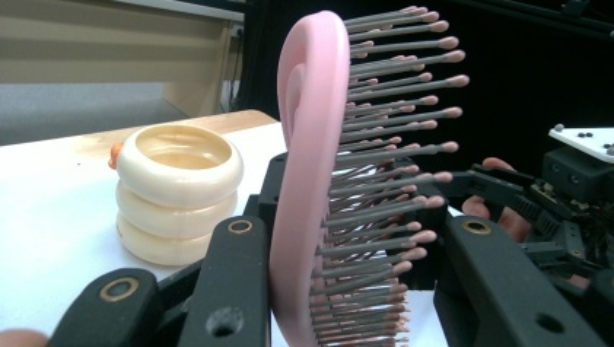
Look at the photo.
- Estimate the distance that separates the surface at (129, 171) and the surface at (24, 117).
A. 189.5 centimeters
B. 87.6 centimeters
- A.
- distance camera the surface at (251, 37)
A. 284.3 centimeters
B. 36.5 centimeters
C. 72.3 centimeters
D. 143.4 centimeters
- D.
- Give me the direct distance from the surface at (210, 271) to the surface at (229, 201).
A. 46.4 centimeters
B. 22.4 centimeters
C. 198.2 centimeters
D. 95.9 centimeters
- B.
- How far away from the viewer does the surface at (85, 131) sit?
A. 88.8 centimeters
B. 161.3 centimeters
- B.
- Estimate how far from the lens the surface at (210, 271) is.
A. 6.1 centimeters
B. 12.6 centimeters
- A.
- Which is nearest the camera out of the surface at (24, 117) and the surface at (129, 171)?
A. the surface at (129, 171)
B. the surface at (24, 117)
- A.
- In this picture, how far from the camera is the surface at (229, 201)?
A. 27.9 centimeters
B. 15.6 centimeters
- A.
